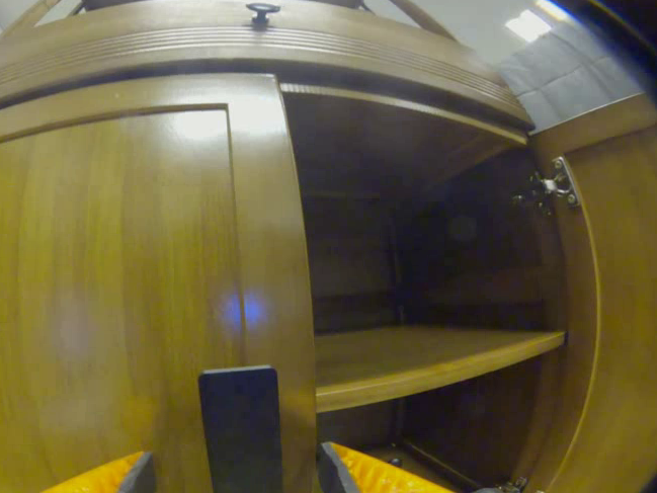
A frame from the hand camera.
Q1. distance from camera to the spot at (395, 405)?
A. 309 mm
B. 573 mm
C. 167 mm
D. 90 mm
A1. B

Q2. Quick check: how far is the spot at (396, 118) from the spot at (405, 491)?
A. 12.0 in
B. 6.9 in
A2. A

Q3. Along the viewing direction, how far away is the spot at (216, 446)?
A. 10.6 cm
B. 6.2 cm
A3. A

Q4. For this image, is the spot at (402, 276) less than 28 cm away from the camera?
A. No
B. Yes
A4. A

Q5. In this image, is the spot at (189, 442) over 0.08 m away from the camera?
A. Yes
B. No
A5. A

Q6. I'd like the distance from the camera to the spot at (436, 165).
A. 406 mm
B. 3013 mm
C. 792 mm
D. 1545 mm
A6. A

